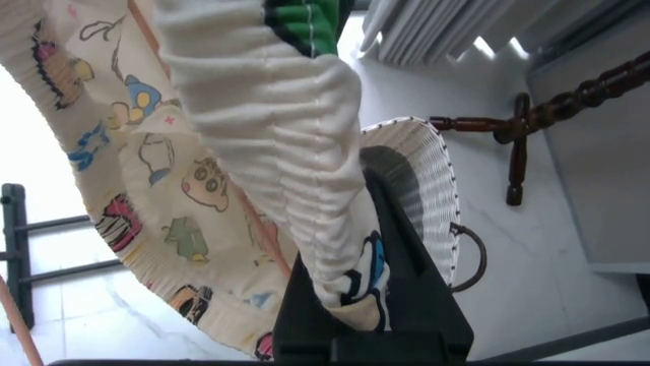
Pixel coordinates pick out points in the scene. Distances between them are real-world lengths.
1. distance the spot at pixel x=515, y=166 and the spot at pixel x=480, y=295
0.478 meters
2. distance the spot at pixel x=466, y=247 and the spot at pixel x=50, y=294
1.319 meters
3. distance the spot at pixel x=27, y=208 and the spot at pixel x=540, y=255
1.708 meters
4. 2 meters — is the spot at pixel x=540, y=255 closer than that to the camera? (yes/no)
Yes
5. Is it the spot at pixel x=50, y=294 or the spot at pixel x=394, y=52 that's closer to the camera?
The spot at pixel x=50, y=294
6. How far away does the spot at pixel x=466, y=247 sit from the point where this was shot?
1.190 meters
